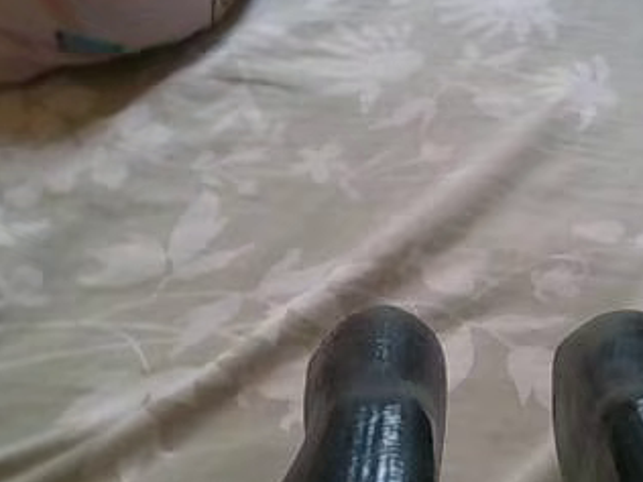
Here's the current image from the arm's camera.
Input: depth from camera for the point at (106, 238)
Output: About 43.2 cm.
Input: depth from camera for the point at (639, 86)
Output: About 47.7 cm.
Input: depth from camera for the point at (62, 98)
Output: About 50.9 cm.
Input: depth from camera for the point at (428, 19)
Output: About 54.4 cm.
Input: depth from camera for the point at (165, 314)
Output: About 39.5 cm.
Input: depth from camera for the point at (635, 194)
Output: About 41.4 cm.
